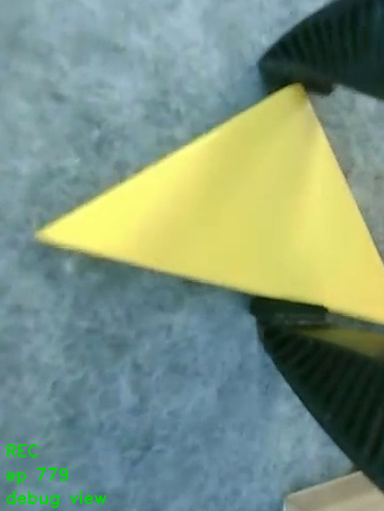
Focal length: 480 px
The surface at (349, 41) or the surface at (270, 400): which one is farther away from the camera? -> Looks like the surface at (270, 400).
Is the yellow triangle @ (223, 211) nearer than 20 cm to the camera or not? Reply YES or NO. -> YES
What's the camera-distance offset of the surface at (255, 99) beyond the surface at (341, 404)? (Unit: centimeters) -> Estimated 2.3 cm.
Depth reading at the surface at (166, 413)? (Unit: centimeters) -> I'd say 10.2 cm.
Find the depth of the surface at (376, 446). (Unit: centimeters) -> Roughly 8.0 cm.
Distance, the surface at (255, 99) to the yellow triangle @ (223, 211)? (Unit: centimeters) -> roughly 2.8 cm
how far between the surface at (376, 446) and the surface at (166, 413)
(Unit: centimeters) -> Somewhere around 4.2 cm.
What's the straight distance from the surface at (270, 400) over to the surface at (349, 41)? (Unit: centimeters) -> roughly 7.8 cm
